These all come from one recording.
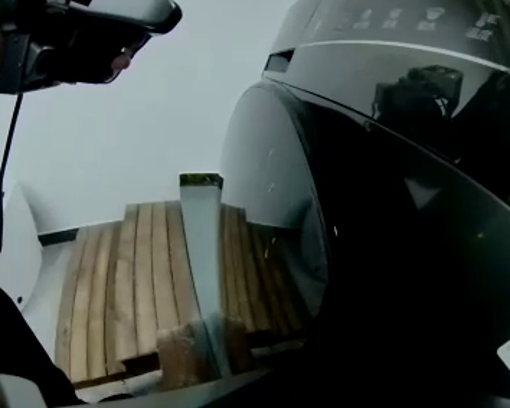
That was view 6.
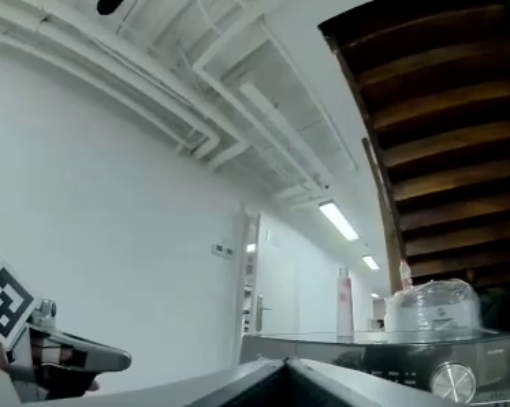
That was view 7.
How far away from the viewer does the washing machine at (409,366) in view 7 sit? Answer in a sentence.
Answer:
From where the picture was taken, the washing machine at (409,366) in view 7 is about 0.18 m away.
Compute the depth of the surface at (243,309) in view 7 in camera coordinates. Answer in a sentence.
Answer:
The surface at (243,309) in view 7 sits 1.66 m from the camera.
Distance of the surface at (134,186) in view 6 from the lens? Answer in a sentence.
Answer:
The distance from the camera to the surface at (134,186) in view 6 is 1.40 m.
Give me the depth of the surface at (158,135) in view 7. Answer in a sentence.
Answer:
Measured from the camera, the surface at (158,135) in view 7 is 1.71 m away.
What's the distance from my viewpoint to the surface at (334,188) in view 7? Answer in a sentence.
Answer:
From the lens, the surface at (334,188) in view 7 is about 2.40 m away.
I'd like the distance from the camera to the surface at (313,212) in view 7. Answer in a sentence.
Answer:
The surface at (313,212) in view 7 appears at a camera distance of 3.00 m.
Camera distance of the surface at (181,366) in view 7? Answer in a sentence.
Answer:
From the lens, the surface at (181,366) in view 7 is about 1.13 m away.
